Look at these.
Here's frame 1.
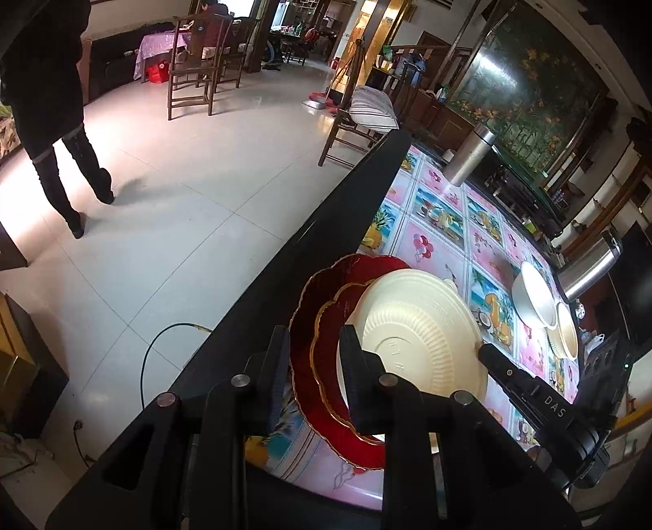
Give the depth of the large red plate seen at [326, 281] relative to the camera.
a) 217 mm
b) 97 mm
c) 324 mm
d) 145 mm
a) 217 mm
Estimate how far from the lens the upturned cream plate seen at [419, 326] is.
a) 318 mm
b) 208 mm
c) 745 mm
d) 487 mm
b) 208 mm
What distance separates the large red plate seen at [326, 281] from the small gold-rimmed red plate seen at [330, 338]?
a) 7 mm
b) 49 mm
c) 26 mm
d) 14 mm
b) 49 mm
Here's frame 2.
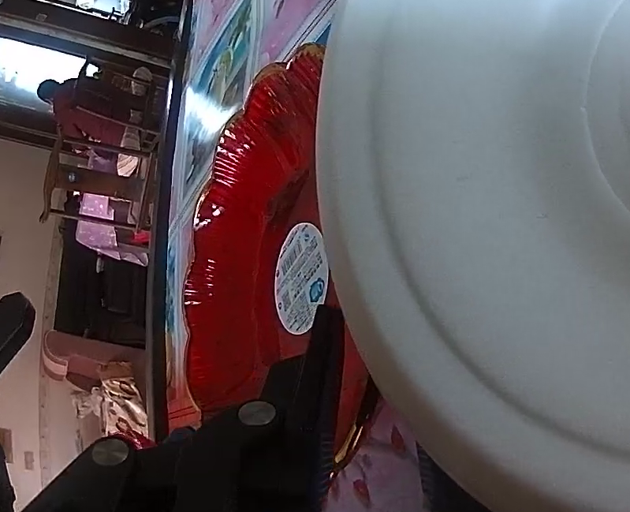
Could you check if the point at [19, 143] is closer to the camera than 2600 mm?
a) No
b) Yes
a) No
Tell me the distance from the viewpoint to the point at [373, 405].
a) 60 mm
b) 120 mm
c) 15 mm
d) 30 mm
b) 120 mm
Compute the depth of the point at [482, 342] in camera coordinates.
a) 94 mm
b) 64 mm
b) 64 mm
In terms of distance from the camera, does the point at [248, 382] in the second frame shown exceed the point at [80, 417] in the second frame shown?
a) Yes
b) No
b) No
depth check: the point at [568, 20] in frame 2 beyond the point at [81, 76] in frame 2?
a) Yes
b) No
b) No
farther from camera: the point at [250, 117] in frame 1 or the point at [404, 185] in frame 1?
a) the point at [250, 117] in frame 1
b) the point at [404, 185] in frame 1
a) the point at [250, 117] in frame 1
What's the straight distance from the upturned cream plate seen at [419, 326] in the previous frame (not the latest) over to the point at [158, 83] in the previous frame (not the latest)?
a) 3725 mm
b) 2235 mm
a) 3725 mm
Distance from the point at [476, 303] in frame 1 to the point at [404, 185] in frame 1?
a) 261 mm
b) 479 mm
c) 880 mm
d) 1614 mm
a) 261 mm
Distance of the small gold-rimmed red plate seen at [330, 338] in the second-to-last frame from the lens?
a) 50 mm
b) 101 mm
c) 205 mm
c) 205 mm
